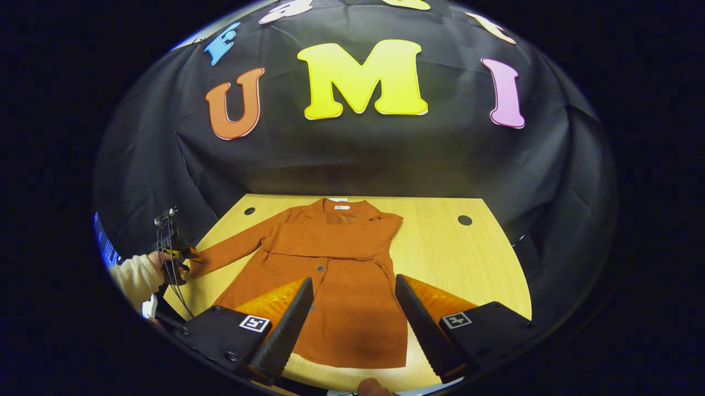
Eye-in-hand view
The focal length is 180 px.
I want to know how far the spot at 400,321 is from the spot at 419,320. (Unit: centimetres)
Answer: Roughly 27 centimetres in a straight line.
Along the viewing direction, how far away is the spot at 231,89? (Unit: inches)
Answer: Estimated at 14 inches.
